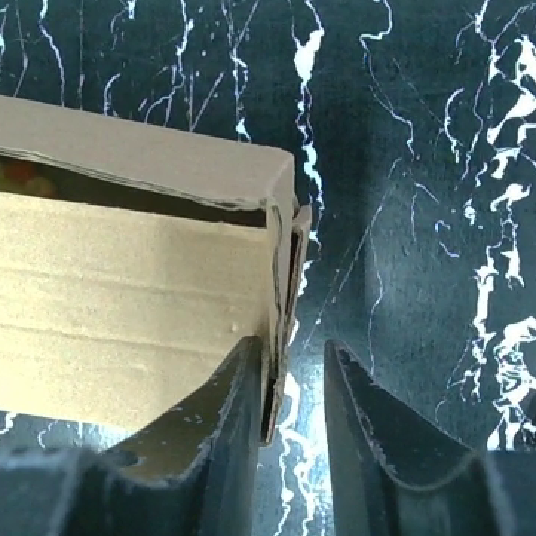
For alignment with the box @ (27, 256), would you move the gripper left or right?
Left!

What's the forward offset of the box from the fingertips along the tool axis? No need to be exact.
About 20 millimeters along the axis.

